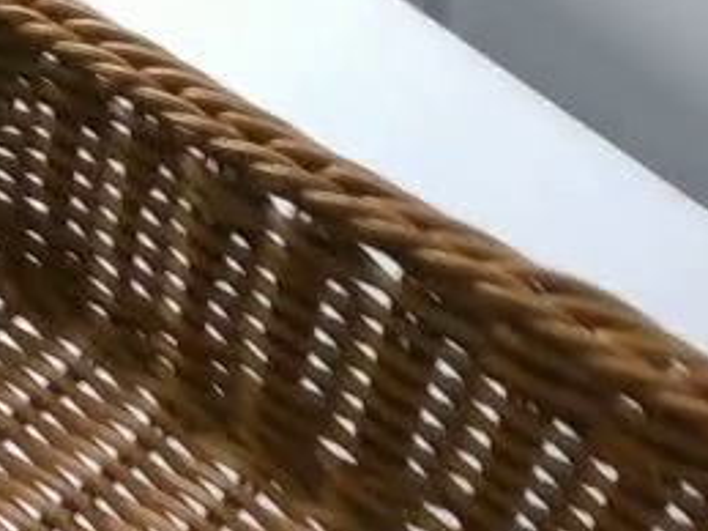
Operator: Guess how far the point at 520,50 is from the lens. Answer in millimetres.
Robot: Around 796 mm.
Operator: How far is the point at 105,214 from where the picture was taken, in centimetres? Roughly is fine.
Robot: Around 41 cm.
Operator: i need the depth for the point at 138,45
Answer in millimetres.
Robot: Around 395 mm.
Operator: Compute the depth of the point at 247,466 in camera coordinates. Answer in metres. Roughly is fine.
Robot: Around 0.42 m.
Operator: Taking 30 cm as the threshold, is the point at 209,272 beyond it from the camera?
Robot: Yes.
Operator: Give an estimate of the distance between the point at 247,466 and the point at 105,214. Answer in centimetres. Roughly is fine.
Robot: Around 7 cm.
